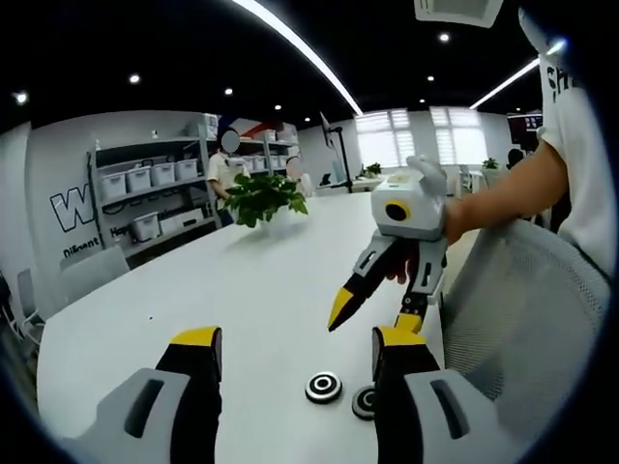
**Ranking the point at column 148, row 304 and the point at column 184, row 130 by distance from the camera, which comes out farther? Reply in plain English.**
When the point at column 148, row 304 and the point at column 184, row 130 are compared by camera distance, the farther is the point at column 184, row 130.

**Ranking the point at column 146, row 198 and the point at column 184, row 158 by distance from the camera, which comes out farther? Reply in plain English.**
When the point at column 146, row 198 and the point at column 184, row 158 are compared by camera distance, the farther is the point at column 184, row 158.

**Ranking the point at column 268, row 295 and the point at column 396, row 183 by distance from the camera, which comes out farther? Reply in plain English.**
When the point at column 268, row 295 and the point at column 396, row 183 are compared by camera distance, the farther is the point at column 268, row 295.

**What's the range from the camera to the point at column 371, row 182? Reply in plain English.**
Measured from the camera, the point at column 371, row 182 is 3.38 m away.

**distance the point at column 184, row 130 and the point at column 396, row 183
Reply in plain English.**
The 3D distance between the point at column 184, row 130 and the point at column 396, row 183 comes to 3.32 m.

